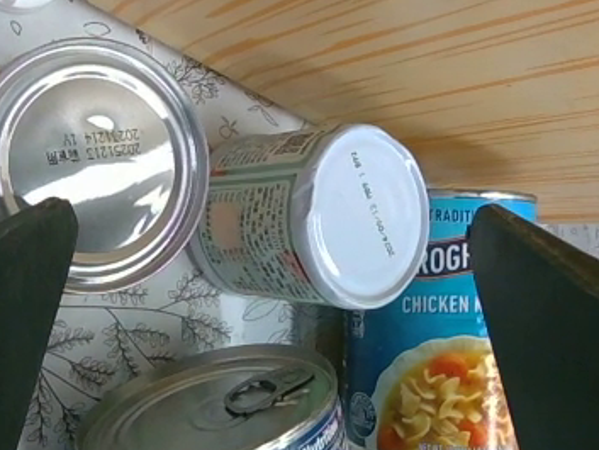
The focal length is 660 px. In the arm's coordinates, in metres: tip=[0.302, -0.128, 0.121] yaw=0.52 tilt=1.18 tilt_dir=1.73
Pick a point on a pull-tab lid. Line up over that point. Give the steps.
Pull-tab lid: pixel (211, 413)
Spot straight below the gripper: (180, 221)
Error right in the image ≈ 0.036 m
Error up in the image ≈ -0.061 m
Image right, in the arm's axes = (cos(yaw), sin(yaw)) = (cos(0.52), sin(0.52)) = (0.868, 0.497)
Image up, in the arm's axes = (-sin(yaw), cos(yaw)) = (-0.497, 0.868)
Move = error right · image right + error up · image up = 0.036 · (0.868, 0.497) + (-0.061) · (-0.497, 0.868) = (0.062, -0.035) m
Target = tip + move = (0.302, -0.128) + (0.062, -0.035) = (0.364, -0.163) m
Distance to move = √(0.062² + (-0.035)²) = 0.071 m
Lined up before moving (within 0.02 m)? 0.071 ≥ 0.02, so no
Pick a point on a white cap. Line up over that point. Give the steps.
White cap: pixel (362, 197)
Spot straight below the gripper: (180, 221)
Error right in the image ≈ 0.076 m
Error up in the image ≈ 0.010 m
Image right, in the arm's axes = (cos(yaw), sin(yaw)) = (cos(0.52), sin(0.52)) = (0.868, 0.497)
Image up, in the arm's axes = (-sin(yaw), cos(yaw)) = (-0.497, 0.868)
Move = error right · image right + error up · image up = 0.076 · (0.868, 0.497) + 0.010 · (-0.497, 0.868) = (0.061, 0.046) m
Target = tip + move = (0.302, -0.128) + (0.061, 0.046) = (0.363, -0.082) m
Distance to move = √(0.061² + 0.046²) = 0.076 m
Lined up before moving (within 0.02 m)? 0.076 ≥ 0.02, so no
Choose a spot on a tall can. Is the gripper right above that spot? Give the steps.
Tall can: pixel (430, 415)
Spot straight below the gripper: (180, 221)
Error right in the image ≈ 0.120 m
Error up in the image ≈ -0.070 m
Image right, in the arm's axes = (cos(yaw), sin(yaw)) = (cos(0.52), sin(0.52)) = (0.868, 0.497)
Image up, in the arm's axes = (-sin(yaw), cos(yaw)) = (-0.497, 0.868)
Move = error right · image right + error up · image up = 0.120 · (0.868, 0.497) + (-0.070) · (-0.497, 0.868) = (0.139, -0.001) m
Target = tip + move = (0.302, -0.128) + (0.139, -0.001) = (0.441, -0.129) m
Distance to move = √(0.139² + (-0.001)²) = 0.139 m
Lined up (within 0.02 m)? 0.139 ≥ 0.02, so no
